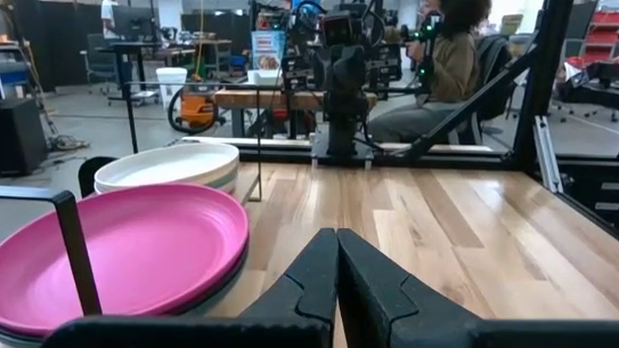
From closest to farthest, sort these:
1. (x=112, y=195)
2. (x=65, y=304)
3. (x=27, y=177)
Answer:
(x=65, y=304) < (x=112, y=195) < (x=27, y=177)

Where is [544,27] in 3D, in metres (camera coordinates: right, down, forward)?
(0.420, -0.261, 0.664)

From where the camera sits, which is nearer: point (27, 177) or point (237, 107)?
point (237, 107)

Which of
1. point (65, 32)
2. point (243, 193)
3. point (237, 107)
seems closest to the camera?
point (243, 193)

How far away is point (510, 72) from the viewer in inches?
27.44

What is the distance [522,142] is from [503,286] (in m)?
0.439

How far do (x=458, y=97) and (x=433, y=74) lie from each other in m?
0.188

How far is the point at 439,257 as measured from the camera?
0.451m

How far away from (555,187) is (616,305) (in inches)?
13.32

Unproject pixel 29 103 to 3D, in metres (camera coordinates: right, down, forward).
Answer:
(-2.432, -0.612, 3.151)

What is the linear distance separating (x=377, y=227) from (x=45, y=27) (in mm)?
6060

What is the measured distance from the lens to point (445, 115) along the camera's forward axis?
203.2 centimetres

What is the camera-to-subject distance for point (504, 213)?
1.855 ft

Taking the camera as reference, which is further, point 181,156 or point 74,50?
point 74,50

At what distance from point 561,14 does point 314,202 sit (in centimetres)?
54.6

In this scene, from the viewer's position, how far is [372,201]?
0.605 metres

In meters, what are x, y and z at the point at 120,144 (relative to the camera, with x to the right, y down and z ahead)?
(-1.823, -0.284, 3.522)

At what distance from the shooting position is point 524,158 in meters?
0.737

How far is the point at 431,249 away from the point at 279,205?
23.8 centimetres

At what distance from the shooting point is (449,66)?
6.553 feet

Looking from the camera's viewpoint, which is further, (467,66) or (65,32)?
(65,32)

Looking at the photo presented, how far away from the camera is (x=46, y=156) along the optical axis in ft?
11.039

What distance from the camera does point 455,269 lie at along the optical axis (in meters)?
0.425
